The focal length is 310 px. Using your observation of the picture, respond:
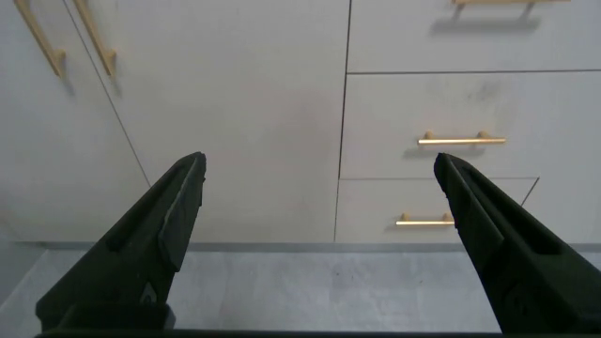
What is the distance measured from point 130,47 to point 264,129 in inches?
9.18

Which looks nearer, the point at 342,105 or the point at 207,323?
the point at 342,105

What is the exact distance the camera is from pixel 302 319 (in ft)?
2.327

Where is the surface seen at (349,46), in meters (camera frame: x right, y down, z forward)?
(0.069, -0.174, 0.439)

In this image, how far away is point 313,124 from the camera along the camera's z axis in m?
0.525

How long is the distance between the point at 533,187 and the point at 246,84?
0.598 m

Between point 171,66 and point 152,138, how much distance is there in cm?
15.7

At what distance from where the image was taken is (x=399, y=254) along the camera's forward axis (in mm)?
801

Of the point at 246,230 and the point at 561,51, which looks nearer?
the point at 561,51

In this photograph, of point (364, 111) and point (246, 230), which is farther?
point (246, 230)

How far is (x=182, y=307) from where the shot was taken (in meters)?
0.745

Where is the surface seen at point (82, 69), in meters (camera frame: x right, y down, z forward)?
(-0.339, -0.154, 0.472)

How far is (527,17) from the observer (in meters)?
0.412

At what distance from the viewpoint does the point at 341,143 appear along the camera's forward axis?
551mm

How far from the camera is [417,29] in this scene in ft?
1.387

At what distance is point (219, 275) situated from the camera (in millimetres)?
794

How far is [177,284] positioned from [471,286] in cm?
72.9

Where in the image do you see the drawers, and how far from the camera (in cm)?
(470, 122), 52.1 cm
